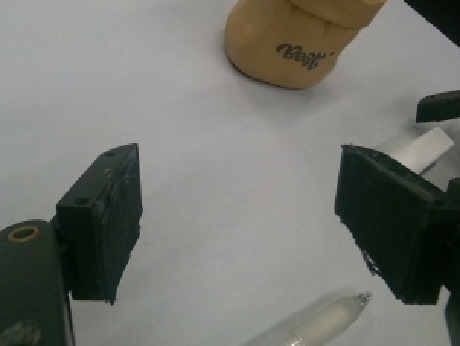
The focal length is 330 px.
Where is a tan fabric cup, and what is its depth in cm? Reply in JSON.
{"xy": [302, 29], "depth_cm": 20.1}
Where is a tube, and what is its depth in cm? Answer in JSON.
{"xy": [416, 147], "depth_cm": 22.8}
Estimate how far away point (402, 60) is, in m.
0.349
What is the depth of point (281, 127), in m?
0.223
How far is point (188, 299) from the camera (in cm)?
14.1
